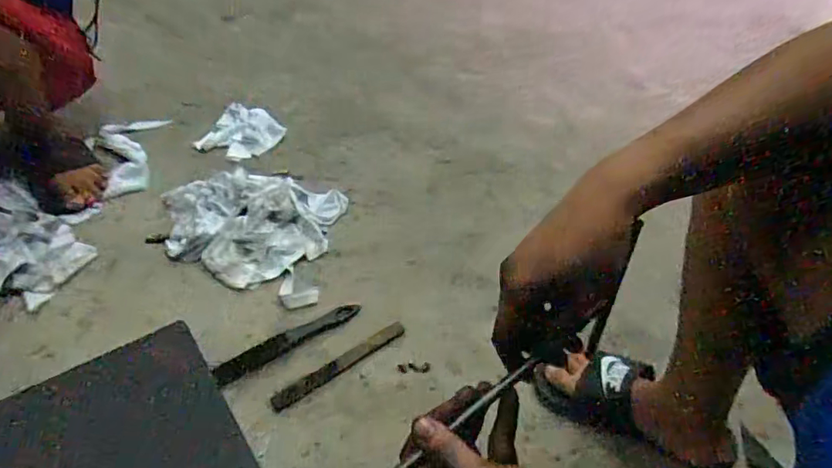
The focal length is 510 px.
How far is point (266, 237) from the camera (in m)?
0.957
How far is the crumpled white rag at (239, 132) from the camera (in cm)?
122.7
